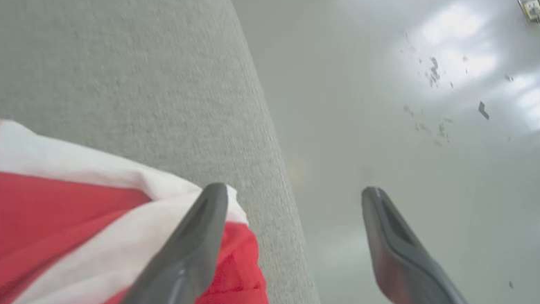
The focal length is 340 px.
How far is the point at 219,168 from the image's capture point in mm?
227

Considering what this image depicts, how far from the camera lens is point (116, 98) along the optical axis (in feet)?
0.685

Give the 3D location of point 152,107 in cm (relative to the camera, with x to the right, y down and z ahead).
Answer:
(-7.3, -2.7, 21.8)

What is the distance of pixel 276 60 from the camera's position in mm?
761

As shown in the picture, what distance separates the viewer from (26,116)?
181 millimetres

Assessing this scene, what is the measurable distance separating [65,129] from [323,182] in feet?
1.861

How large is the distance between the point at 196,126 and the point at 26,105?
9.2 cm

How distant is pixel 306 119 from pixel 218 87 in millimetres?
500

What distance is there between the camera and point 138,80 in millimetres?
220

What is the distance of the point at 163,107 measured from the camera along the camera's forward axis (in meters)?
0.222

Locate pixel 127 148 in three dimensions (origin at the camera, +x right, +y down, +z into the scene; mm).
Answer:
(-81, -2, 199)

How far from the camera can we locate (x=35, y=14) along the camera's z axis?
0.204 metres

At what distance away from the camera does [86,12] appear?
221 millimetres
